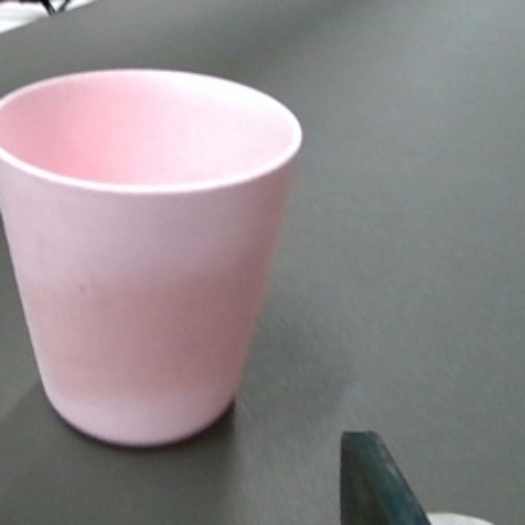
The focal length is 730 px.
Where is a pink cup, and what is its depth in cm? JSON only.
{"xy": [142, 249], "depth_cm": 15.0}
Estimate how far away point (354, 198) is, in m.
0.323
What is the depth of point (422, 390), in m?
0.214
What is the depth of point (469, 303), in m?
0.253
